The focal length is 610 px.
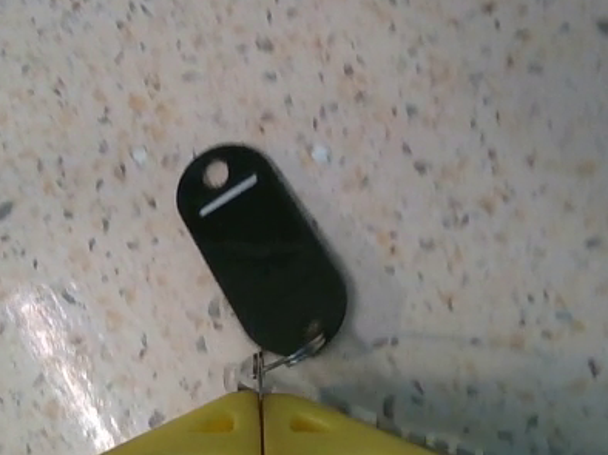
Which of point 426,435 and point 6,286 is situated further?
point 6,286

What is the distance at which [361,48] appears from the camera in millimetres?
132

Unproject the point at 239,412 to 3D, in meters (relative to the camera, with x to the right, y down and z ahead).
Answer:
(-0.009, 0.026, 0.084)

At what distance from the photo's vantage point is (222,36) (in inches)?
5.47

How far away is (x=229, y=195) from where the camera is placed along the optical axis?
0.128 meters

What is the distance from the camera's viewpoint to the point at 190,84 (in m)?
0.138

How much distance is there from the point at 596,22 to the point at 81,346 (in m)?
0.126

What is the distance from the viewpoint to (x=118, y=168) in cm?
13.6

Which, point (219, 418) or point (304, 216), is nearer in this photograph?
point (219, 418)

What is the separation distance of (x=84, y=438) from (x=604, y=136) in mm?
119

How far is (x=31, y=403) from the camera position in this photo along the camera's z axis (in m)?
0.126

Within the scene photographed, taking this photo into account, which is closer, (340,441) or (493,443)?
(340,441)

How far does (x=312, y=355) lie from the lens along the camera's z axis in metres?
0.118

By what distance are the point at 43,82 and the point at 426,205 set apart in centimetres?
9.8

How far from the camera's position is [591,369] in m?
0.110

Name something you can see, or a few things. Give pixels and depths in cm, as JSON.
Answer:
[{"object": "speckled table", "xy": [533, 59], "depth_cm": 12.5}, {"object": "keys", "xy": [263, 246], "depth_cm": 12.4}]

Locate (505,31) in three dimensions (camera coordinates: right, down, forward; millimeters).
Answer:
(42, -41, 127)

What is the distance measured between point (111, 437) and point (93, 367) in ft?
0.048
